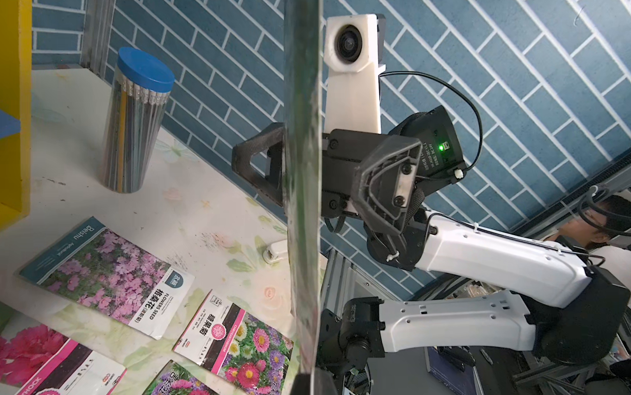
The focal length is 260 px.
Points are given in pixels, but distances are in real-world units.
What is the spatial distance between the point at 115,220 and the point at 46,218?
76 mm

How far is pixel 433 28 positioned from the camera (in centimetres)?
51.2

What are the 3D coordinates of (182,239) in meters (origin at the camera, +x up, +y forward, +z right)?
(-0.071, 0.454, -0.235)

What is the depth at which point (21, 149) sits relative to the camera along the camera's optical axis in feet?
0.939

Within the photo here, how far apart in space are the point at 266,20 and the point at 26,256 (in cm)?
52.8

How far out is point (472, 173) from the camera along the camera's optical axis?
596mm

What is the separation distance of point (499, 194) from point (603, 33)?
0.937 ft

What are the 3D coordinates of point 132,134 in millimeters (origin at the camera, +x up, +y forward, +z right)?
(85, 394, -270)

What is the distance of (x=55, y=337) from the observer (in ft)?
0.889

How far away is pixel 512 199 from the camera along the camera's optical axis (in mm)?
602

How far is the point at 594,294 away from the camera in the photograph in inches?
11.15

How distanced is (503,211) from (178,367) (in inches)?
27.73

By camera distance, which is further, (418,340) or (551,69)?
(551,69)

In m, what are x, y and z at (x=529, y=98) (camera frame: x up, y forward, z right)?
(0.170, 0.522, 0.402)

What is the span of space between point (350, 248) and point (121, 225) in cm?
53.2

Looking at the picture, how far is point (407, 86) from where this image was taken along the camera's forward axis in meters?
0.555

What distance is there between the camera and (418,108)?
0.567 metres

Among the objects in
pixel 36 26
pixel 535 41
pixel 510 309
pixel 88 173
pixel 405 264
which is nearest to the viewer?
pixel 405 264

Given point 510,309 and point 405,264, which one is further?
point 510,309

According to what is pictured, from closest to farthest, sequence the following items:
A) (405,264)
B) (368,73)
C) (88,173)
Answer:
1. (368,73)
2. (405,264)
3. (88,173)

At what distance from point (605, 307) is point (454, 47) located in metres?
0.440

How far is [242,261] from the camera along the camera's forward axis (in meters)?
0.501

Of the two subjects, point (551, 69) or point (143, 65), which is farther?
point (551, 69)
